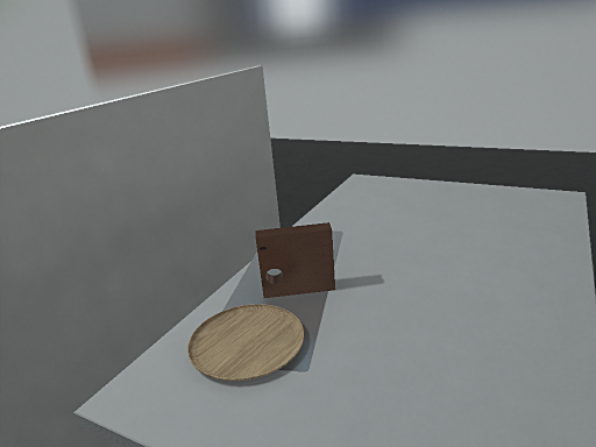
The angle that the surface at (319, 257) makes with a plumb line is 0°.
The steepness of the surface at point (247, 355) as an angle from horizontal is 0°.
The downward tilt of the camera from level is 24°.
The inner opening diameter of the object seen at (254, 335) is 8 in.
